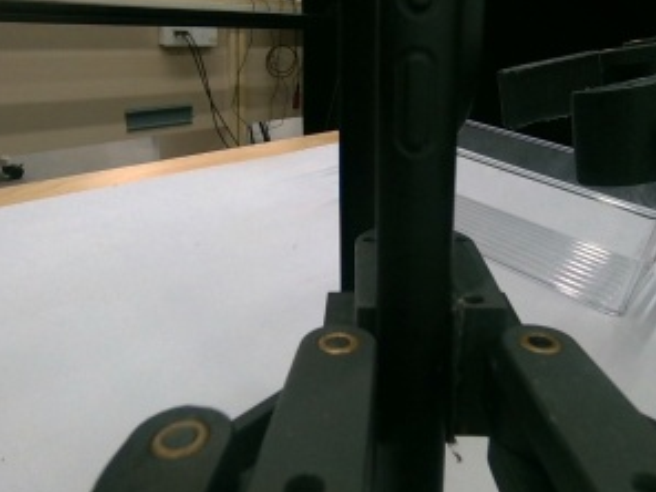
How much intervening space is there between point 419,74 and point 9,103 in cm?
148.1

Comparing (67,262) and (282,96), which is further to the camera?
(282,96)

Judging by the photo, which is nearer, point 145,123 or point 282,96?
point 145,123

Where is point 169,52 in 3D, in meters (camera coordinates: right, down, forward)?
(-0.467, -0.575, 1.450)

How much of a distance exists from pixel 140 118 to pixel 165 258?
4.259ft

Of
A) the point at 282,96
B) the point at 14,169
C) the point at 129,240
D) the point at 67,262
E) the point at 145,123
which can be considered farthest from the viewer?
the point at 14,169

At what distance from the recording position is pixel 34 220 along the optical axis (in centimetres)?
36.2

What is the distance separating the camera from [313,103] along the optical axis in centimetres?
153.2

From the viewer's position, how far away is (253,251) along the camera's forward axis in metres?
0.345

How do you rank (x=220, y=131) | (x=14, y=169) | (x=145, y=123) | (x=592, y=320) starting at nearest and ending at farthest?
(x=592, y=320)
(x=145, y=123)
(x=220, y=131)
(x=14, y=169)

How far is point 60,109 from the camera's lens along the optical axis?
4.377ft

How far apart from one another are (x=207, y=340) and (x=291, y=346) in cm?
4.4

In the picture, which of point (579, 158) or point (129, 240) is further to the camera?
point (129, 240)

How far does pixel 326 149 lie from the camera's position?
56.6 centimetres

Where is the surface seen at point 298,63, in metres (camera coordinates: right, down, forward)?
(-0.107, -0.670, 1.764)

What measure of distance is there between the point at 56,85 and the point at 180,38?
359 mm

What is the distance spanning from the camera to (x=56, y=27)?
1.243 m

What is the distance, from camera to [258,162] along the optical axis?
50.6 cm

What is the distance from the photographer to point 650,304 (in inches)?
12.40

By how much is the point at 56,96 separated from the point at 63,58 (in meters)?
0.099

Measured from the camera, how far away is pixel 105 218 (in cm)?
37.3

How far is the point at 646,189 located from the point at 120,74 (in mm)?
1404

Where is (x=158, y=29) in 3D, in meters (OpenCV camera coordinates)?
(-0.483, -0.619, 1.401)
